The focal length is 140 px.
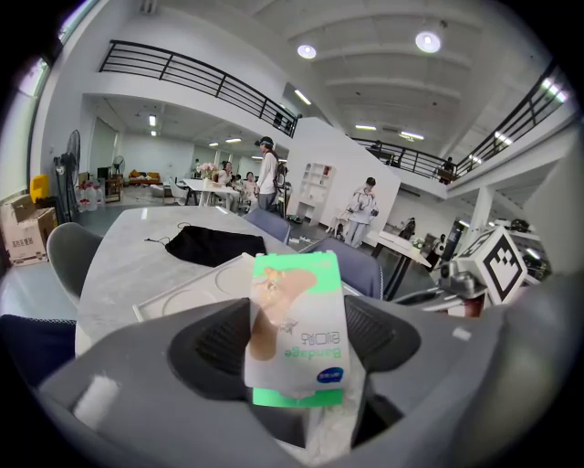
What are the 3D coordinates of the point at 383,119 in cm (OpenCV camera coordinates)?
(273.0, -348.7, 307.1)

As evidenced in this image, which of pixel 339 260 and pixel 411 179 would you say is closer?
pixel 339 260

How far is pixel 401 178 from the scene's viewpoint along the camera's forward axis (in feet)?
12.05

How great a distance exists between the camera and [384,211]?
336.1cm

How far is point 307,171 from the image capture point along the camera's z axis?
13.306ft

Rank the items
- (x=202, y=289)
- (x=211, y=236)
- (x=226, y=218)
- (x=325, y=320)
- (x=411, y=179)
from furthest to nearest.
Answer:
(x=411, y=179) > (x=226, y=218) > (x=211, y=236) > (x=202, y=289) > (x=325, y=320)

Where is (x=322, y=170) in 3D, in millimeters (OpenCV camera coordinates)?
(822, -1844, 3841)

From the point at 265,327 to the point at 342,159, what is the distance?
4308 mm

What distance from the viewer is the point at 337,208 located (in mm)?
3817

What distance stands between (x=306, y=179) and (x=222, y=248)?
4.11m

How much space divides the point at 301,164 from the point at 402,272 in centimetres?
403.9

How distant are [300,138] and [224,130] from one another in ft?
7.97

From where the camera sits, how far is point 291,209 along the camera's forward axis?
13.879 ft

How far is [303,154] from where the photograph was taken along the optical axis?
13.355ft

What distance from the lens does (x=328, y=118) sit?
3.81 meters

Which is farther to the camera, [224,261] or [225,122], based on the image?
[225,122]

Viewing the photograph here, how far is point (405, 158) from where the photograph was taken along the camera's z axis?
3512 millimetres

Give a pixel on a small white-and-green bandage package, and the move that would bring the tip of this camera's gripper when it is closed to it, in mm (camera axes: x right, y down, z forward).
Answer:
[297, 334], offset (-7, 11, -34)
